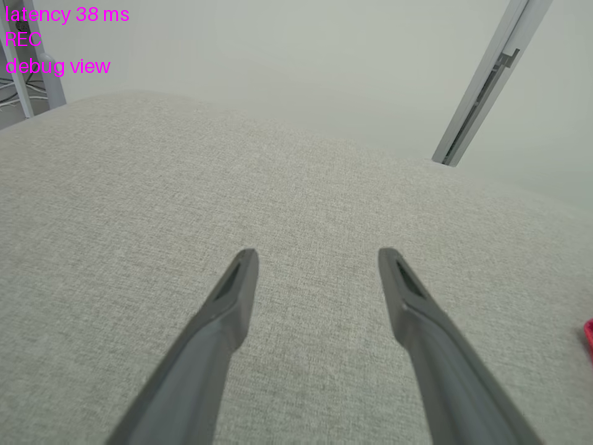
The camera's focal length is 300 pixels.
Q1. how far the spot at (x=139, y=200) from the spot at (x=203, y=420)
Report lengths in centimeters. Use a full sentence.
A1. The actual distance between the spot at (x=139, y=200) and the spot at (x=203, y=420) is close to 19.2 centimetres.

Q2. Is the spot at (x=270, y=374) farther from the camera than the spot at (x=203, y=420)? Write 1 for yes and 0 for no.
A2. 1

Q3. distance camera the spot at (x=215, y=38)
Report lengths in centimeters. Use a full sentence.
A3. The image puts the spot at (x=215, y=38) at a depth of 63.4 centimetres.

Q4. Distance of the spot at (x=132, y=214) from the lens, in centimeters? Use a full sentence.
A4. The distance between the lens and the spot at (x=132, y=214) is 21.3 centimetres.

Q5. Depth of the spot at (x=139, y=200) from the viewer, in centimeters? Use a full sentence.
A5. The camera is separated from the spot at (x=139, y=200) by 22.5 centimetres.

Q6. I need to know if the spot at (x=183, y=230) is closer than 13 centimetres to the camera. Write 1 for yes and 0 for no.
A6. 0

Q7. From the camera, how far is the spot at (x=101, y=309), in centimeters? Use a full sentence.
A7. Seen from the camera, the spot at (x=101, y=309) lies at a depth of 16.1 centimetres.

